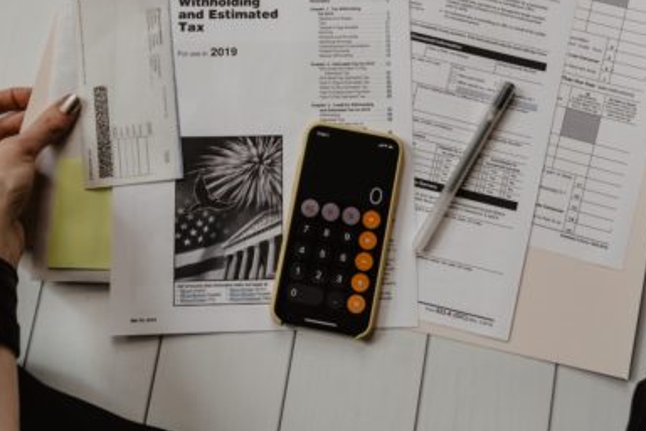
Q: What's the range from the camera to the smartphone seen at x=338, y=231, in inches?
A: 35.3
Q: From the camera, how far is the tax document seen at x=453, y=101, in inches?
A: 36.1
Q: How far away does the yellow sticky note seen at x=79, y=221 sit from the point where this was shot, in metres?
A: 0.895
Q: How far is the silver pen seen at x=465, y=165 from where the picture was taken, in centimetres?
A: 90.2
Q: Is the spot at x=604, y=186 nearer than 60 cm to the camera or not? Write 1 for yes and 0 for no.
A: 0
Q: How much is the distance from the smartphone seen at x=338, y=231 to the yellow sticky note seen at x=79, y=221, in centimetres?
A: 18.1
